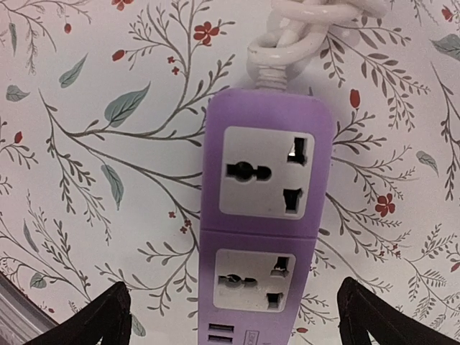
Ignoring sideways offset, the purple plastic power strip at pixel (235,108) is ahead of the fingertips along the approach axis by 0.026 metres.
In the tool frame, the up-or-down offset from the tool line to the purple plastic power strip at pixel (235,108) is 0.071 metres up.
